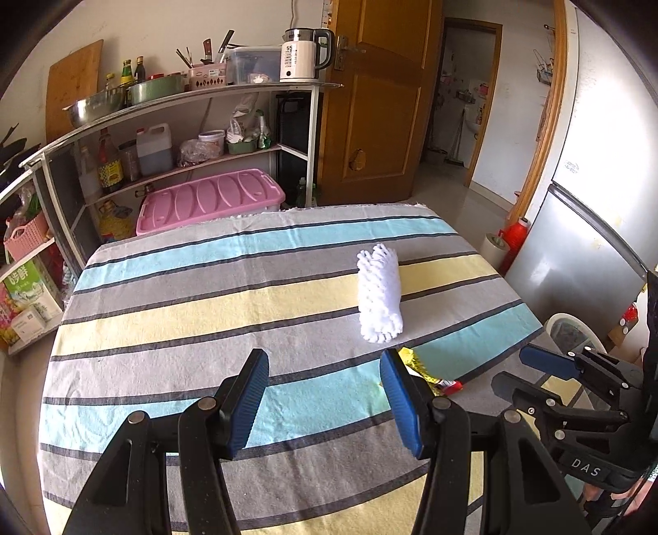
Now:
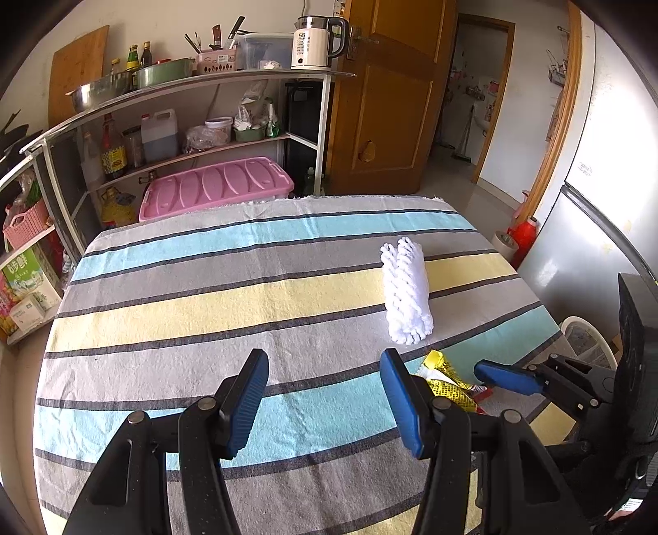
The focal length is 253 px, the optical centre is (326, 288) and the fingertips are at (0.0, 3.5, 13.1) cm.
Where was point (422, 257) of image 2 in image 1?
[396, 261]
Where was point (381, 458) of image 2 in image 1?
[352, 446]
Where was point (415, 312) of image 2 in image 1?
[383, 312]
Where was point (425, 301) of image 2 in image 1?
[395, 302]
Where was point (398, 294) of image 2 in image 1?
[370, 297]
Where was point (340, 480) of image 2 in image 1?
[314, 465]
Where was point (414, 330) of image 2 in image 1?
[385, 329]
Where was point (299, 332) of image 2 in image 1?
[279, 333]
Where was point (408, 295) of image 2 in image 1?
[378, 297]
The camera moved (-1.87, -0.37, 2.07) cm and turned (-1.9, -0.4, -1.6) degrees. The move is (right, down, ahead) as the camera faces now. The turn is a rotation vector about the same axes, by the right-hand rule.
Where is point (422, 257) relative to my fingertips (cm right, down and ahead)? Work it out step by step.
Same point in image 1: (396, 261)
Lens distortion: too large to triangulate
Depth by eye ≈ 23.2 cm
Right of the camera ≈ 9.3 cm
Down from the camera ≈ -3.0 cm
Offset = (right, down, depth) − fingertips = (9.3, -3.0, 23.2) − (0.0, 3.5, 13.1) = (9.3, -6.5, 10.1) cm
Would the fingertips close on that exact spot? no
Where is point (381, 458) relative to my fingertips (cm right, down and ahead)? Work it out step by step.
Same point in image 1: (352, 446)
Lens distortion: too large to triangulate
Depth by eye ≈ 13.0 cm
Right of the camera ≈ 3.4 cm
Down from the camera ≈ 10.7 cm
Offset = (right, down, depth) − fingertips = (3.4, 10.7, 13.0) − (0.0, 3.5, 13.1) = (3.4, 7.2, -0.1) cm
Would the fingertips close on that exact spot? no
